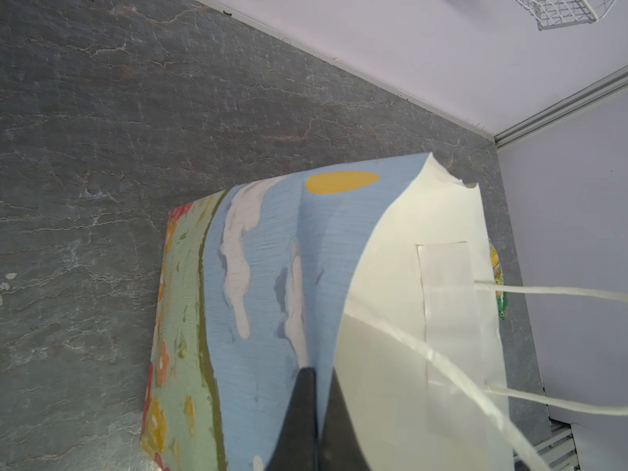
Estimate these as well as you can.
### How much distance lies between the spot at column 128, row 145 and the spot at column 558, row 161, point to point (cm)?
92.1

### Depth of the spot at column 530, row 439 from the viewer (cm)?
57.8

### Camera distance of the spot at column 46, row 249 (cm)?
26.1

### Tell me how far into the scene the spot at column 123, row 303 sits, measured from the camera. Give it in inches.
11.1

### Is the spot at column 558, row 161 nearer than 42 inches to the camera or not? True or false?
True.

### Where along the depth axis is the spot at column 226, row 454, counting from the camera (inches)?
4.3

